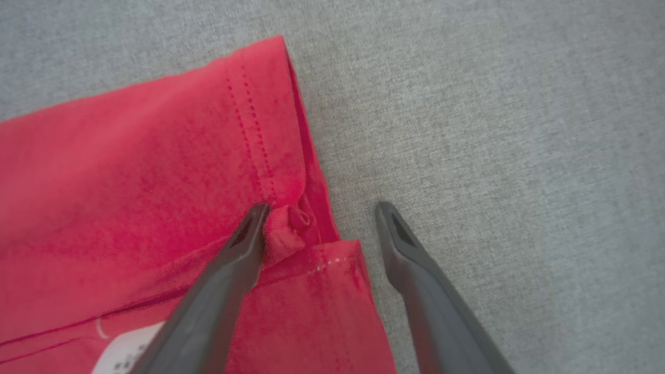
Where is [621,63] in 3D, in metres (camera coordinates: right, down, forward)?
(0.117, -0.050, 0.105)

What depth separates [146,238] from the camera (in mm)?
95

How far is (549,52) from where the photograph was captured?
105mm

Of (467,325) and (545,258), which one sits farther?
(545,258)

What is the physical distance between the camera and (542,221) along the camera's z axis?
0.097 meters

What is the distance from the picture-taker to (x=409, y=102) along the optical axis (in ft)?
0.337

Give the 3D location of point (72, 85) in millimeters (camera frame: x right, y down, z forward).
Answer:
(-106, -42, 107)

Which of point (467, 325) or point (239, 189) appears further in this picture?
point (239, 189)

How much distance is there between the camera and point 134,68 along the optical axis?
0.108 meters

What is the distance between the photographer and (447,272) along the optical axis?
96 mm

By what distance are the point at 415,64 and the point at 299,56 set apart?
45mm

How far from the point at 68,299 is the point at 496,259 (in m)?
0.160

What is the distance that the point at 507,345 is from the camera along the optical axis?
9.4 centimetres

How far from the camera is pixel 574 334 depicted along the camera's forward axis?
0.095m

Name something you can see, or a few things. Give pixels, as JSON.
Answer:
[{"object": "white label", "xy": [125, 356]}]

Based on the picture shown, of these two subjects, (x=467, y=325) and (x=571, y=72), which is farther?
(x=571, y=72)

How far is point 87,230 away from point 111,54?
0.072 metres
